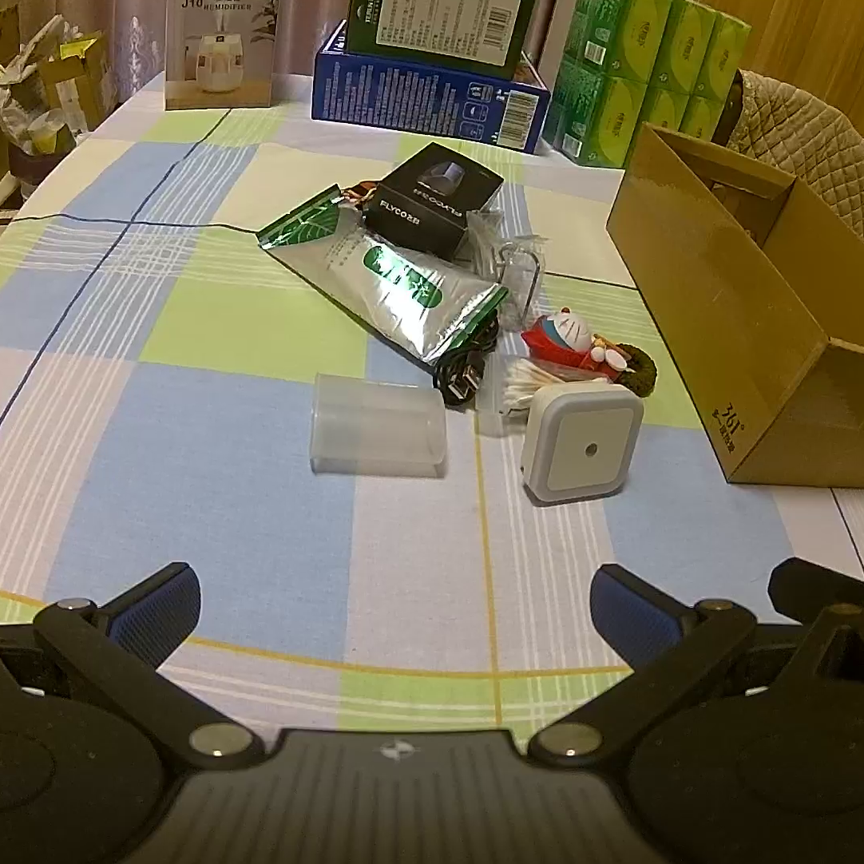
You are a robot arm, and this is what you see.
I'd like to know the width of the frosted plastic cup. 0.077 m.
Based on this photo, what's the distance between the frosted plastic cup @ (365, 428) and the cardboard box @ (818, 374)? 0.276 m.
